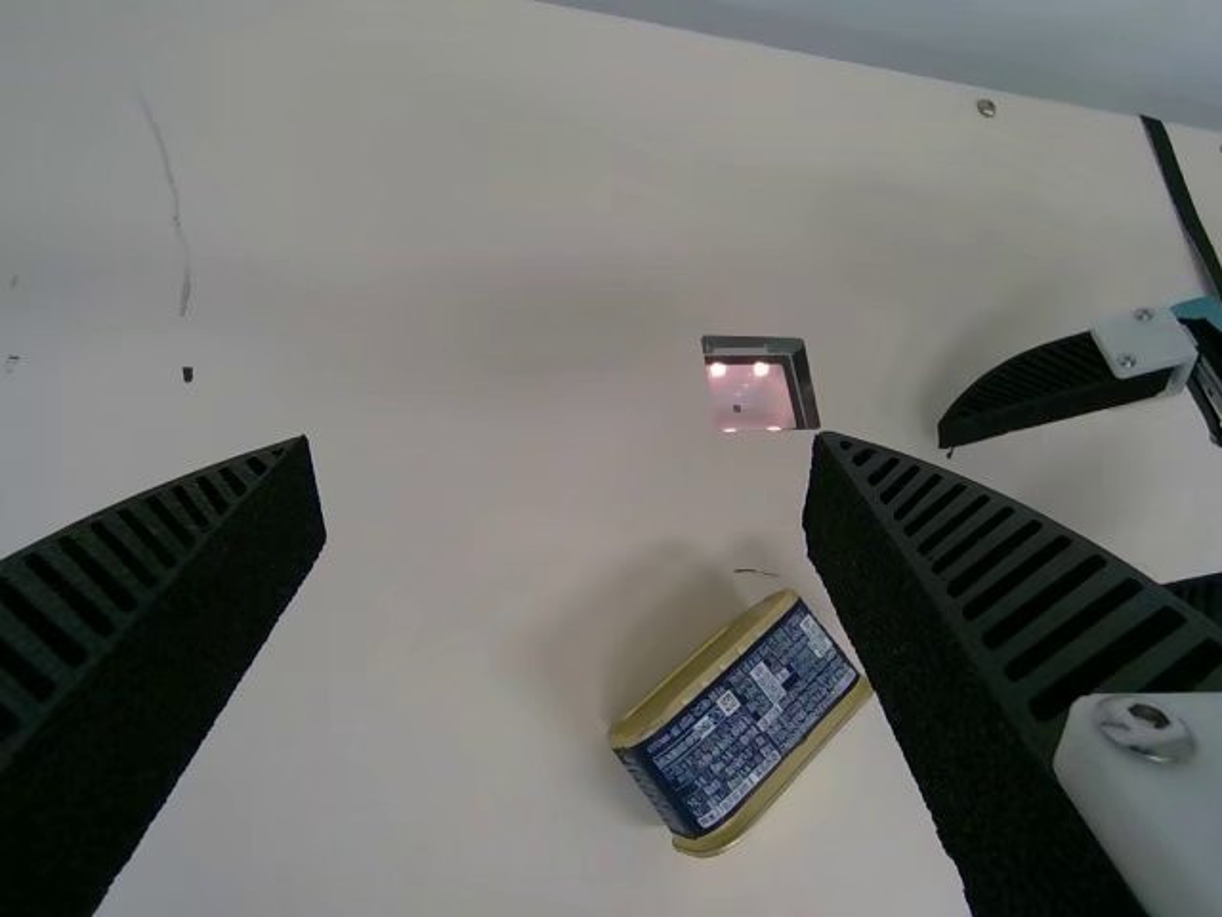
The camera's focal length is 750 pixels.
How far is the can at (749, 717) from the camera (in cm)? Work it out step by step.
Real span ≈ 9.3 cm
Edge pixels: (652, 804), (833, 643)
Span in pixels = √((833 - 652)² + (804 - 643)²) = 242 px
Distance = focal length × real span / span in pixels = 750 × 9.3 / 242 = 28.8 cm
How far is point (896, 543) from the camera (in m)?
0.096
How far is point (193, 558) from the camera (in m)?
0.094
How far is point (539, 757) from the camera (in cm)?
29.8
